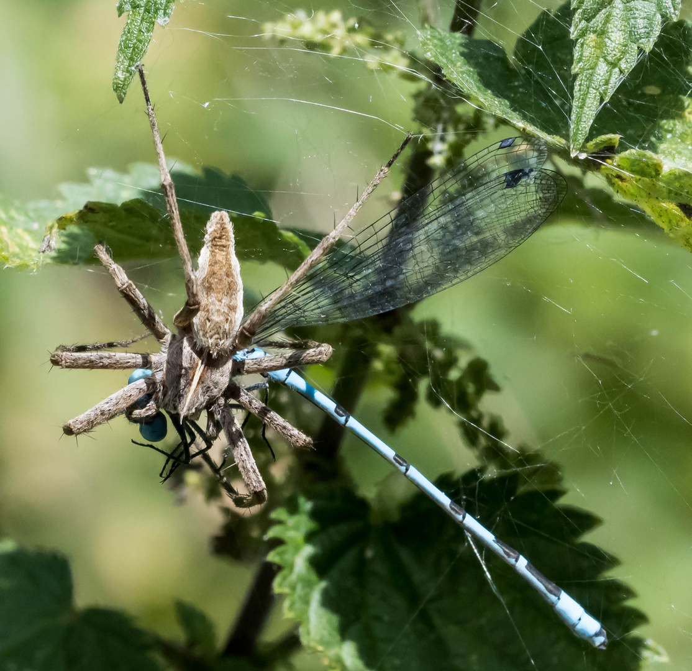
How far does the camera sit from the nettle leaf seen at (x=143, y=219) in inches?
roughly 1.7 inches
Give me the depth of the green leaf seen at (x=446, y=584). (in inches)
roughly 1.7 inches
Please compute the straight-line distance between the nettle leaf seen at (x=143, y=219) and the brown spider seen at (x=202, y=345). (in inches)
roughly 0.3 inches
What's the range from the camera to the brown spider seen at (x=202, y=345) in inches?
roughly 1.7 inches
In the actual world, the green leaf seen at (x=446, y=584) is how far from point (x=351, y=273) in inches?
roughly 0.7 inches
Can you estimate how far point (x=622, y=575) is from point (x=445, y=270) in inches?
roughly 0.8 inches
Depth to point (x=622, y=575), please. (in inches)
roughly 1.8 inches
How far away does point (x=307, y=204) sit from the point where this was shot in inches?
roughly 2.0 inches
